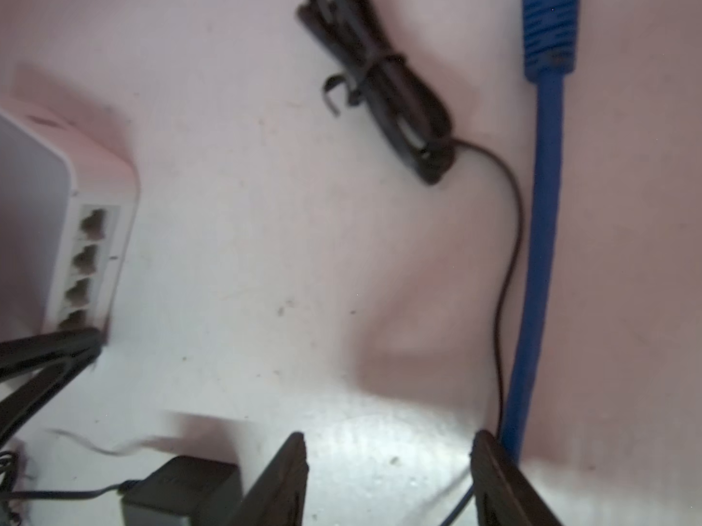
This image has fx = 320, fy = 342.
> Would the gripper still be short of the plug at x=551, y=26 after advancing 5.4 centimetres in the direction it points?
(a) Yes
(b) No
b
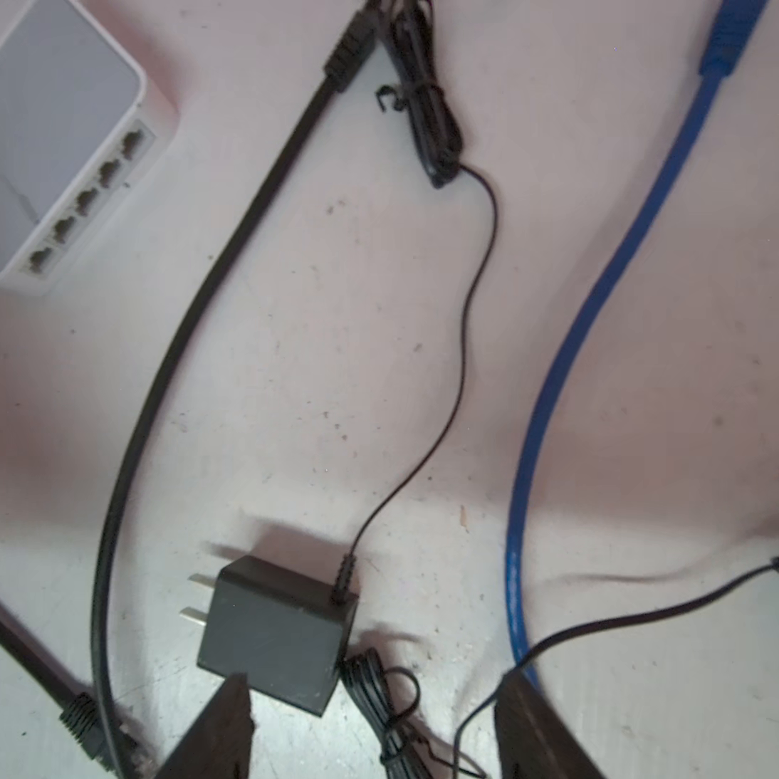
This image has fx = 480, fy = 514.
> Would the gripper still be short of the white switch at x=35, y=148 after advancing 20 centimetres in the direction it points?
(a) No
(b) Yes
a
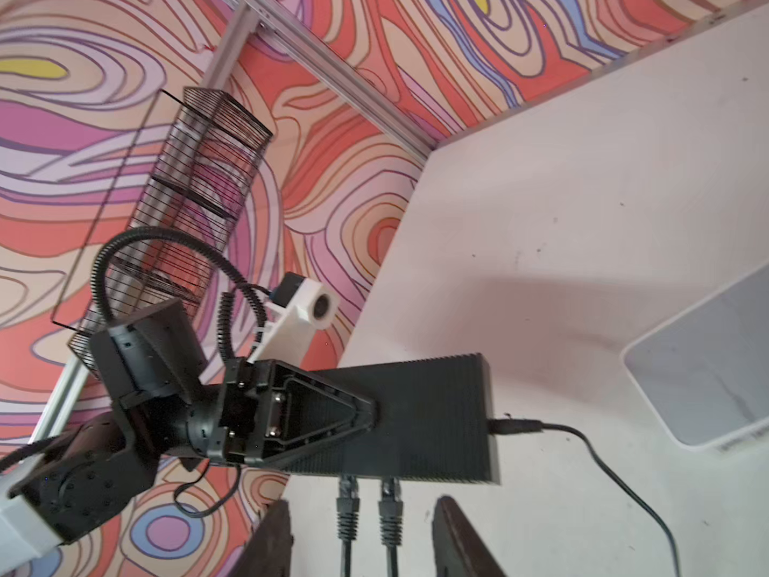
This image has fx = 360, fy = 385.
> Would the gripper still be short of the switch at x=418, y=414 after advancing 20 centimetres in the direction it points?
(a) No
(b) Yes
a
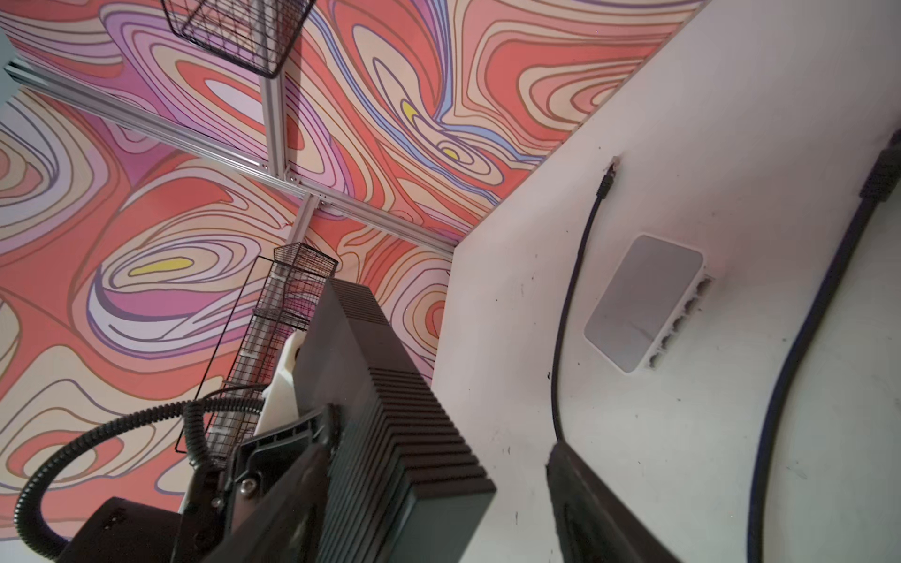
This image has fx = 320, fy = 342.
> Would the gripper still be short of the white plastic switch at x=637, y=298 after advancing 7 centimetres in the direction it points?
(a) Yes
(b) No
a
